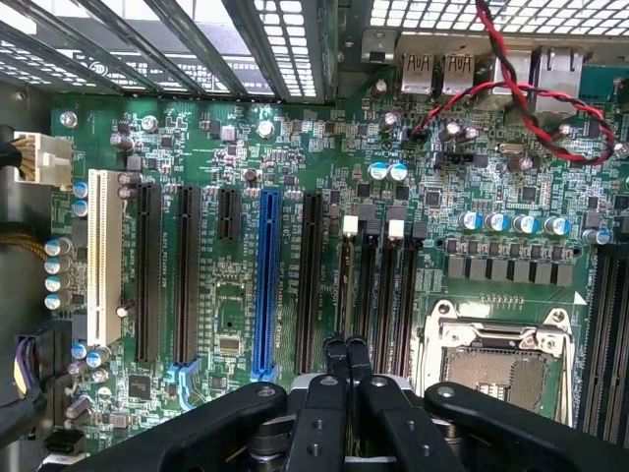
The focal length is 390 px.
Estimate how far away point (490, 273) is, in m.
0.184
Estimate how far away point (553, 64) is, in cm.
15.1
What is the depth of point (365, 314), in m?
0.191
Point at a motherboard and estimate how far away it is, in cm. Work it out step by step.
Pixel: (241, 231)
Edge pixels: (50, 272), (612, 238)
Size in pixels = √((612 - 50)² + (272 - 238)²) = 563 px
Actual size ≈ 27.1 cm
Distance from the camera = focal length × actual size / size in pixels = 390 × 27.1 / 563 = 18.8 cm
